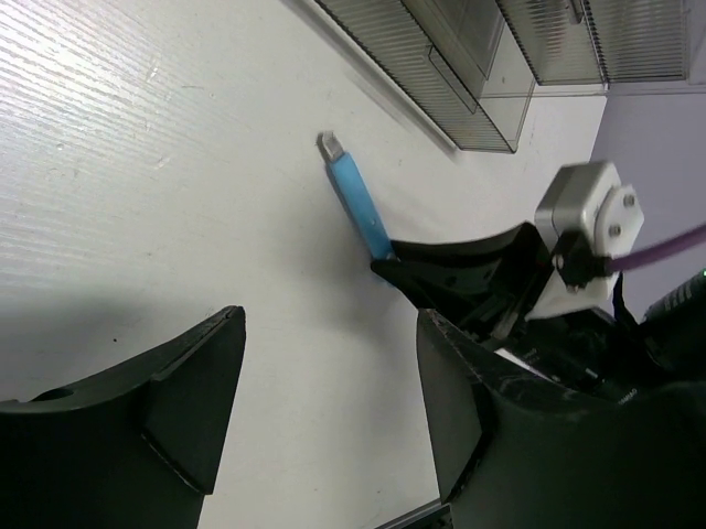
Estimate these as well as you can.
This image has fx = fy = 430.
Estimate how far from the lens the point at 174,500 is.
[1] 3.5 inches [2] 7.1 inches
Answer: 1
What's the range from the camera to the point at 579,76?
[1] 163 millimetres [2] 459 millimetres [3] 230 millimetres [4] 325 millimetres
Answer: 4
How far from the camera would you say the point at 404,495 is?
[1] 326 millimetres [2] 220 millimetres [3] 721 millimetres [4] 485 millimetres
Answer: 4
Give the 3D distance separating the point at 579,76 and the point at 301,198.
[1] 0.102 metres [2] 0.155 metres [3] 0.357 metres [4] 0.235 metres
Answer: 4
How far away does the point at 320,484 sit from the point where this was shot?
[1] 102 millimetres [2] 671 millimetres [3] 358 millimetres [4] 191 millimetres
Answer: 3
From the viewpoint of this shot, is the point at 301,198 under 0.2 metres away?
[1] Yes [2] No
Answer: 2
